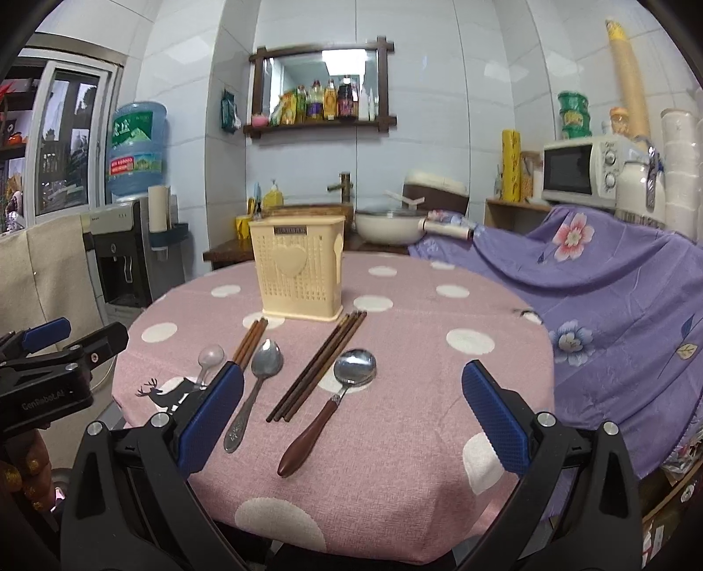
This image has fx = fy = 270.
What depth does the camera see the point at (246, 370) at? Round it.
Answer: 30 centimetres from the camera.
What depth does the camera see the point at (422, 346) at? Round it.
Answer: 35 centimetres from the camera.
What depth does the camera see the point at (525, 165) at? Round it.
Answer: 102 centimetres from the camera.
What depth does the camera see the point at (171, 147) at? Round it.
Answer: 88 centimetres from the camera.
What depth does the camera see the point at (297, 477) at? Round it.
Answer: 17 centimetres from the camera.
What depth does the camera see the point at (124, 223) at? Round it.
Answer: 70 centimetres from the camera.
